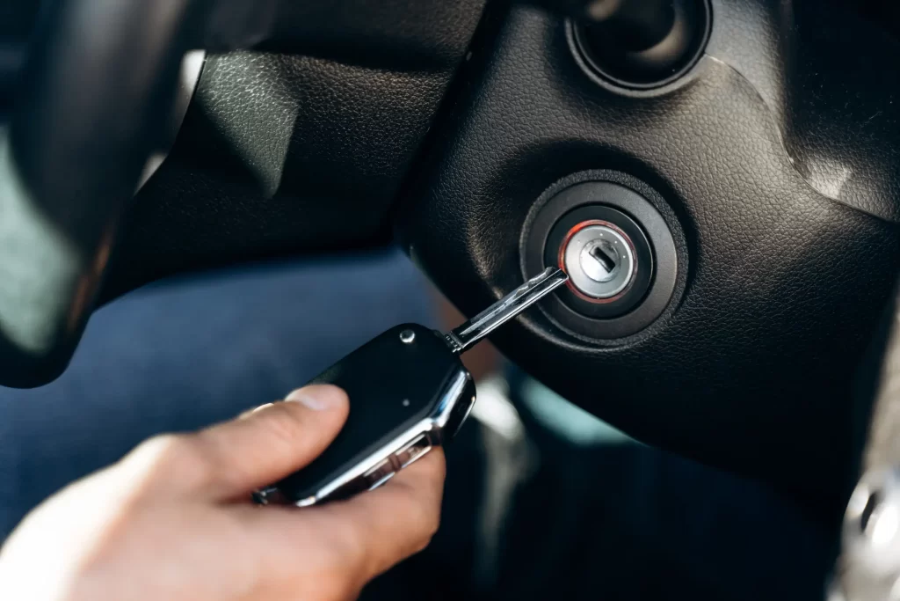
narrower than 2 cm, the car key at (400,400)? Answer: No
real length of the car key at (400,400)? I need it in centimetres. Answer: Approx. 10.8 cm
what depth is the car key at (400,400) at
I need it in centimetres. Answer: Approx. 36.1 cm
